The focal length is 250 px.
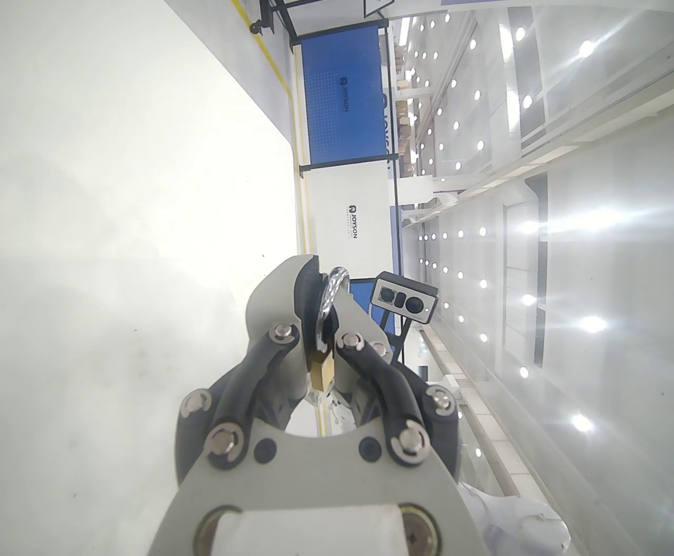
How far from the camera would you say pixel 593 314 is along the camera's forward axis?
10.149ft

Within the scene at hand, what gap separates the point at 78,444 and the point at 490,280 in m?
5.81

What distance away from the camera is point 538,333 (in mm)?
3939

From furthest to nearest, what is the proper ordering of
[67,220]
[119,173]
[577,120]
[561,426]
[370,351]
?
[561,426] → [577,120] → [119,173] → [67,220] → [370,351]

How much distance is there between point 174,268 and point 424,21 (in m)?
5.67

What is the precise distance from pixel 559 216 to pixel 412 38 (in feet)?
12.28

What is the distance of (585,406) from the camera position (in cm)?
321.5

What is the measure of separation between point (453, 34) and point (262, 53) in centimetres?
376.9

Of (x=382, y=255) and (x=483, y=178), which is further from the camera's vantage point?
(x=483, y=178)

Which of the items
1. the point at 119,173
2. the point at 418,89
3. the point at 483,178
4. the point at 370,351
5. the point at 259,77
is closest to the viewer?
the point at 370,351

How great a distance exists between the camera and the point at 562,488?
11.215 ft

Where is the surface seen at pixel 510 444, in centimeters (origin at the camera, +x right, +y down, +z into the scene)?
(328.1, 296.1, 425.9)

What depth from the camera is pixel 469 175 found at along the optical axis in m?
4.74

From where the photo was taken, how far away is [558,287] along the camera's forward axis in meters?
3.57

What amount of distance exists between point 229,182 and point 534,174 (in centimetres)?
500.6

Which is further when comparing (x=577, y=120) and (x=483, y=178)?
(x=483, y=178)

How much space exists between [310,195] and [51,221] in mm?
3239

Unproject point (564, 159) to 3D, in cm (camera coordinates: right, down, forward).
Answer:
(329.2, -165.1, 325.6)

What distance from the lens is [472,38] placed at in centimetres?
388.3

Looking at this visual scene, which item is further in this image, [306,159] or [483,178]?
[483,178]

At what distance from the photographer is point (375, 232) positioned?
313.8cm

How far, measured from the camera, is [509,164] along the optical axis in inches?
148.24

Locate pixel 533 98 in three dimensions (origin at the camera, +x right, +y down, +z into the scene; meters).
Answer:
(2.910, -2.542, 3.289)
